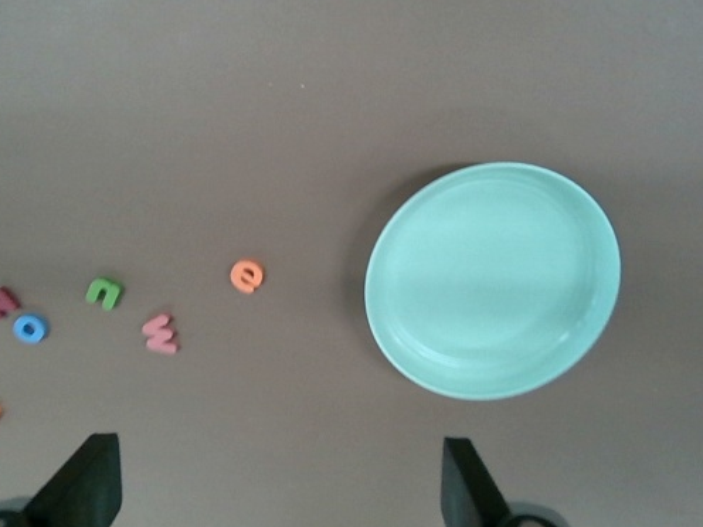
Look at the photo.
more distant of the point at (x=611, y=401) / the point at (x=474, y=489) - the point at (x=611, y=401)
the point at (x=33, y=104) depth value - 0.394 meters
sensor-to-point at (x=464, y=203) distance - 0.427 meters
the point at (x=502, y=318) z-depth - 0.466 meters
camera-to-point at (x=389, y=386) distance - 0.490 meters
the point at (x=75, y=329) z-depth - 0.460 meters
